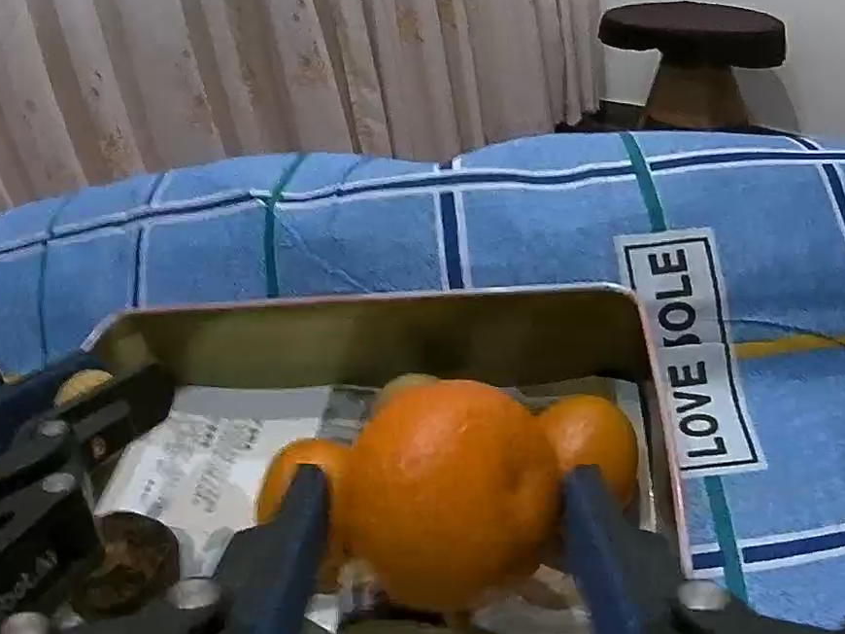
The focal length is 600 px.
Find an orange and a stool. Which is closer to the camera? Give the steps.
Orange: at (449, 504), depth ≈ 9.8 cm
Stool: at (703, 38), depth ≈ 145.2 cm
Comparison: 9.8 < 145.2
Closer to the camera: orange
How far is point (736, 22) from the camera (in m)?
1.477
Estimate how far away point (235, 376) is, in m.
0.230
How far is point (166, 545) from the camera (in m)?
0.160
